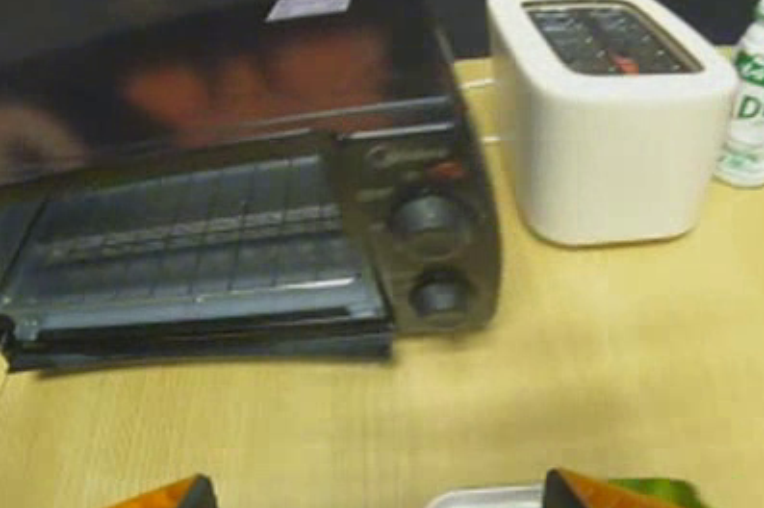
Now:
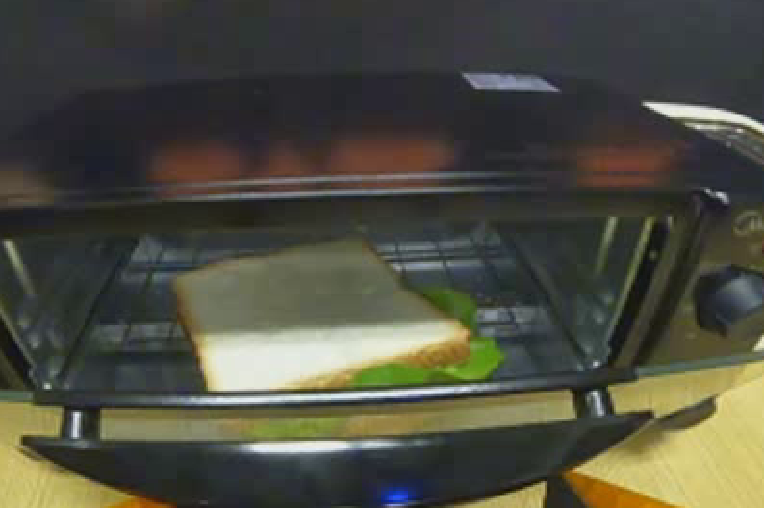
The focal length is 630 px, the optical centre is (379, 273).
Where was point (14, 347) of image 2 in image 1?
out of view
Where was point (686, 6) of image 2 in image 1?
out of view
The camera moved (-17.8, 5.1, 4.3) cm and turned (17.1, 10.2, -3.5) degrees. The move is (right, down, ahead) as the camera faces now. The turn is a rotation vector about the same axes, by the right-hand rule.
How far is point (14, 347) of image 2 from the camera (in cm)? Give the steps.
Same point in image 1: out of view, so can't triangulate
Depth by eye ≈ 24.4 cm
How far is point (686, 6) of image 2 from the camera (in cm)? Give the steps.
Same point in image 1: out of view, so can't triangulate
Depth by eye ≈ 55.7 cm
